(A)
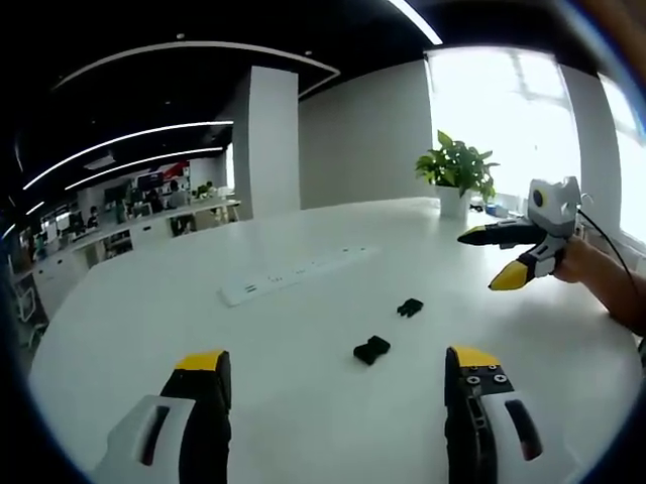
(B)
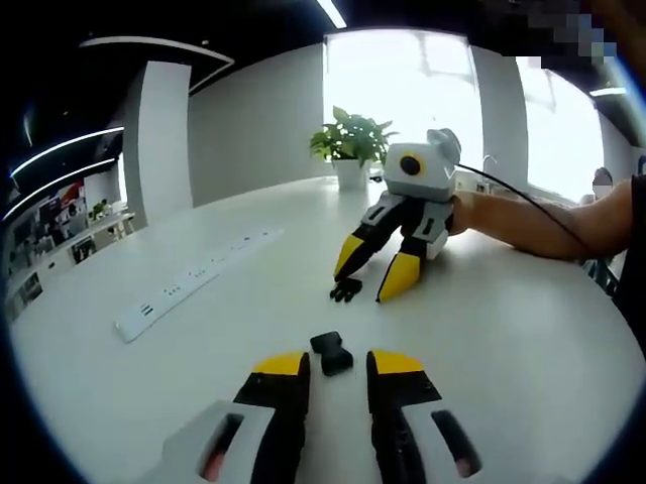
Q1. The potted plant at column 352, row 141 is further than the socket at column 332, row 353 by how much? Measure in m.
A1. about 0.62m

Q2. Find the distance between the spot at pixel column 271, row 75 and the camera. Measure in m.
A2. about 1.89m

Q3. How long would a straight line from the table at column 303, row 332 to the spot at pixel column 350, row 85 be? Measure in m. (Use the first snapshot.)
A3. about 3.28m

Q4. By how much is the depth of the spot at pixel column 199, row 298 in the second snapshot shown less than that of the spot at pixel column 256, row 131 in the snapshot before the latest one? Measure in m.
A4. 1.86m

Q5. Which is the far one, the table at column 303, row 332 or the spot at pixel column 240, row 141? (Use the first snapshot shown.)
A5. the spot at pixel column 240, row 141

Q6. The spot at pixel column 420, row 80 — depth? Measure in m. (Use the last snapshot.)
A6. about 1.61m

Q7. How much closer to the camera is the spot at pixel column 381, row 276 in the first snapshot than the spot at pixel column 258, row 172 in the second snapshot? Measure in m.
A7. 2.14m

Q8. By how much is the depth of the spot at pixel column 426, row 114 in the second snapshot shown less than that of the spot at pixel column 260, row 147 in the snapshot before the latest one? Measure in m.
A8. 0.39m

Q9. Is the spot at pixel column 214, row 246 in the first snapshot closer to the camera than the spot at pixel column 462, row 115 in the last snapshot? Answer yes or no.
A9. yes

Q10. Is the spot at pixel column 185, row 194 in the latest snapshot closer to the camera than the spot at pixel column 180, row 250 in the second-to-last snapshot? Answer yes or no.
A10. no

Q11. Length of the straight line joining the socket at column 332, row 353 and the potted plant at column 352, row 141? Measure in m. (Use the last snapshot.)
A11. about 0.79m

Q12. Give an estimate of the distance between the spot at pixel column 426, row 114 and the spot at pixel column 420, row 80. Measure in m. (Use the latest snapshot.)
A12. about 0.44m

